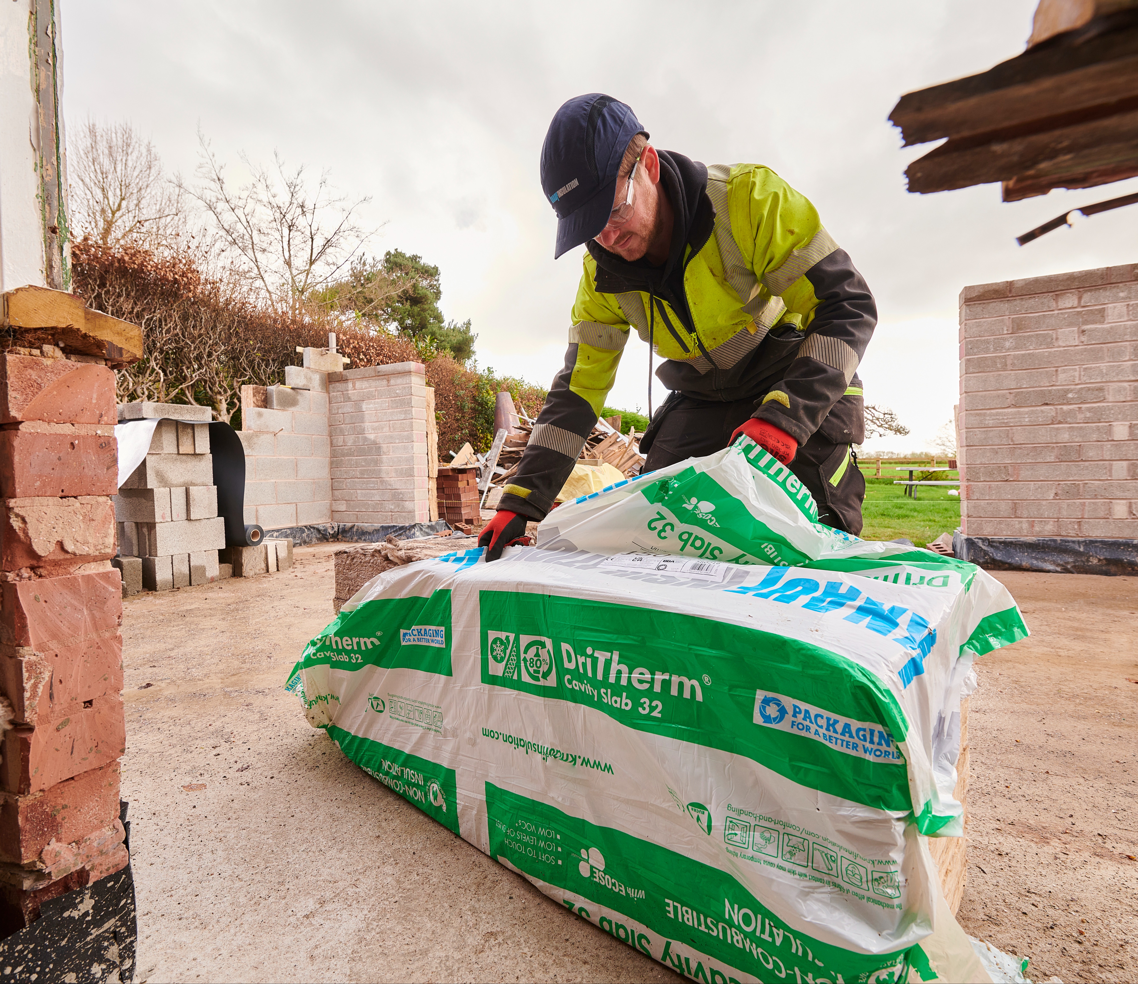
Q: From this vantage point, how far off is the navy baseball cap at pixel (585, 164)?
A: The navy baseball cap at pixel (585, 164) sits about 113.5 cm away.
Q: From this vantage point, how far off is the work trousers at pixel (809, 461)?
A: The work trousers at pixel (809, 461) sits about 128.0 cm away.
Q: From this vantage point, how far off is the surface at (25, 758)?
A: The surface at (25, 758) sits about 86.7 cm away.
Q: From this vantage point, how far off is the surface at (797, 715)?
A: The surface at (797, 715) sits about 73.4 cm away.
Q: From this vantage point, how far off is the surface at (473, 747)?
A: The surface at (473, 747) sits about 105.0 cm away.
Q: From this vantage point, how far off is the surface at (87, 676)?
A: The surface at (87, 676) sits about 92.6 cm away.
